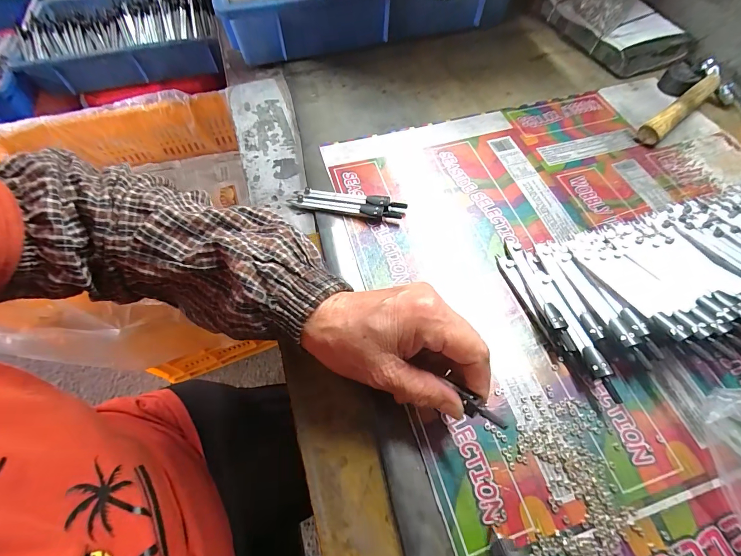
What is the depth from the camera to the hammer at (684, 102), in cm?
39.3
